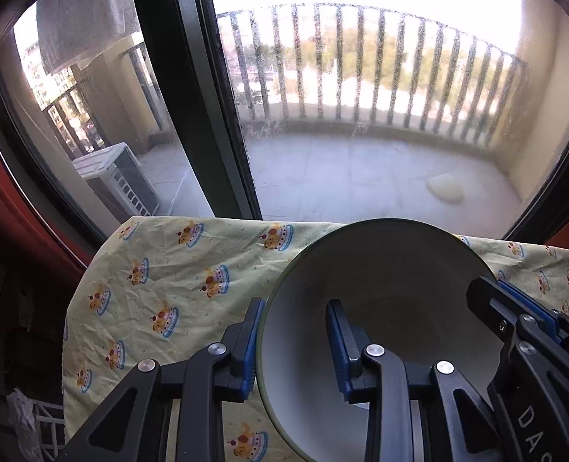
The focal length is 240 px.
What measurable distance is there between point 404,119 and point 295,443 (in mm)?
451

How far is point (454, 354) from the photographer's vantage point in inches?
3.72

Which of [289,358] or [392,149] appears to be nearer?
[289,358]

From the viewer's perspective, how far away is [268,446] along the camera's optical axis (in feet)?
0.479

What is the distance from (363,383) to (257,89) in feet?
1.345

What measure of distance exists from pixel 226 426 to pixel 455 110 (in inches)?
21.78

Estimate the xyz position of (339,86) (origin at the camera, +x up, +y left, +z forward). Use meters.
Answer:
(0.236, -0.085, 0.327)

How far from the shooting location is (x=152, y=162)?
176.6 cm

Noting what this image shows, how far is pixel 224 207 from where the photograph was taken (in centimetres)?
48.2

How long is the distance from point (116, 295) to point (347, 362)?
30.1cm

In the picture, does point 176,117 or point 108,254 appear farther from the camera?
point 176,117

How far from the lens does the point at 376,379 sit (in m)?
0.065

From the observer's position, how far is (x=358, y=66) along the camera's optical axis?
0.292 meters

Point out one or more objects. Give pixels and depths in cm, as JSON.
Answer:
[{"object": "yellow patterned tablecloth", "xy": [168, 275], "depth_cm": 25.9}, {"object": "dark frame post", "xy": [199, 108], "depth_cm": 30.0}]

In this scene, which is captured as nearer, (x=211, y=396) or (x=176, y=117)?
(x=211, y=396)

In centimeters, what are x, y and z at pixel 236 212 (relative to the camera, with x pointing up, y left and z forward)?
(4.0, 10.1, 49.1)

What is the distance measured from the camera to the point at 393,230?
11.8 centimetres

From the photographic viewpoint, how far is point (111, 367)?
190mm
